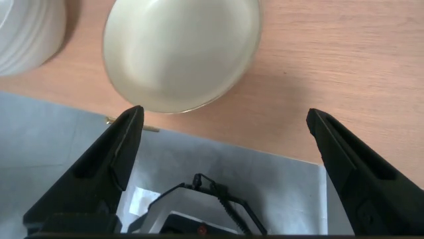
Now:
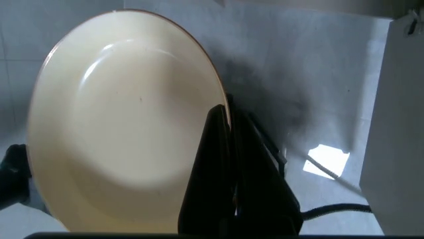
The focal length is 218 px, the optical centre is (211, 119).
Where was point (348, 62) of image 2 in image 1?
[314, 173]
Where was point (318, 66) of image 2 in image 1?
[293, 175]
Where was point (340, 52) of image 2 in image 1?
[307, 166]
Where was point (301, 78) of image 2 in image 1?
[281, 183]
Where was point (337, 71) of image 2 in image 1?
[307, 179]
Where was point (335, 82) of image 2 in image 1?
[306, 188]
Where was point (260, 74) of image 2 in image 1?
[250, 178]
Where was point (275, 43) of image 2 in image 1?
[260, 156]
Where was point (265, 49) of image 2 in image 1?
[254, 160]
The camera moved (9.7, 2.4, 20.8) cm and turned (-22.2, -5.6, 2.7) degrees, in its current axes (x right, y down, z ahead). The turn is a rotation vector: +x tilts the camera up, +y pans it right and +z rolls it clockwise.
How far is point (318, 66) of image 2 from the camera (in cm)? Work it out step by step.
Match in image 1: (293, 175)
Lens distortion: small
Without the rotation = (293, 175) rotated by (22.2, 5.6, -2.7) degrees = (317, 85)
Shift in y = 85 - 66 = 19 px
Pixels from centre = 85 - 119 = -34 px
Depth = (focal length * move down - pixels from centre * move ahead) / shift = (218 * 2.4 - (-34) * 20.8) / 19 = (523.2 - (-707.2)) / 19 = 1230.4 / 19 = 64.8 cm
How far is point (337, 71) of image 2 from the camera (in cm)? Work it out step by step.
Match in image 1: (307, 179)
Lens distortion: small
Without the rotation = (307, 179) rotated by (22.2, 5.6, -2.7) degrees = (332, 89)
Shift in y = 89 - 71 = 18 px
Pixels from centre = 89 - 119 = -30 px
Depth = (focal length * move down - pixels from centre * move ahead) / shift = (218 * 2.4 - (-30) * 20.8) / 18 = (523.2 - (-624)) / 18 = 1147.2 / 18 = 63.7 cm
